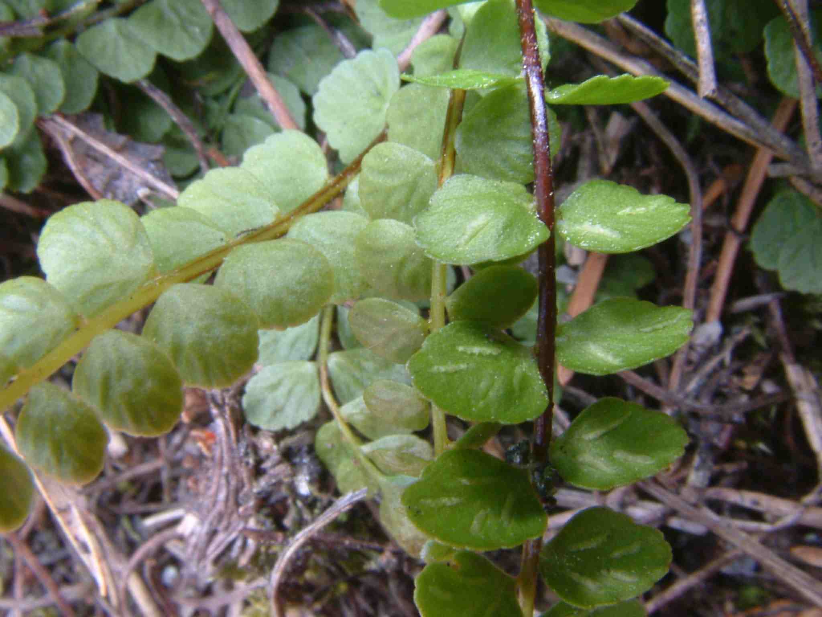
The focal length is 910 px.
(1) What's the 3D distance the yellow-green stem at (334,401) to the thin brown branch at (694,225)?
Solution: approx. 3.2 cm
(2) What's the depth to the thin brown branch at (694,225)?
Solution: approx. 7.2 cm
(3) Camera-to-rounded green leaflet at (475,502) range?
Solution: approx. 4.4 cm
(4) Checking: how far is the rounded green leaflet at (475,502) from point (278,173)?
Solution: approx. 2.5 cm
(5) Please give distance of point (455,518) from point (9,158).
Solution: approx. 4.6 cm
(6) What is the depth value of the yellow-green stem at (334,401)?
Solution: approx. 6.2 cm
(7) depth of point (455,518)
Solution: approx. 4.3 cm
